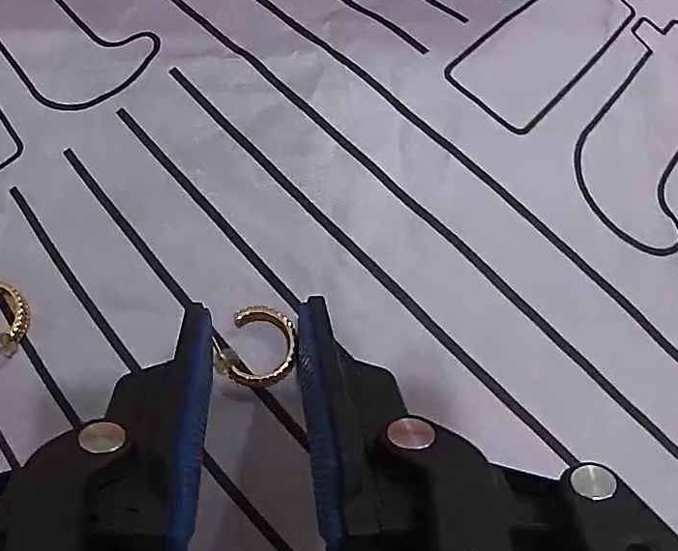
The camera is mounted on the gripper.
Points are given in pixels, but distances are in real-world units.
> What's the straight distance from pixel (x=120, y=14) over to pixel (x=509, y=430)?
The straight-line distance between pixel (x=120, y=14) and pixel (x=509, y=430) is 6.4 inches.
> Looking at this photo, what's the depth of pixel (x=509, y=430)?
From the viewpoint of this photo, pixel (x=509, y=430) is 4.9 inches away.
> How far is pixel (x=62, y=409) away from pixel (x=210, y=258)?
The real-world distance between pixel (x=62, y=409) and pixel (x=210, y=258) is approximately 2.0 inches.
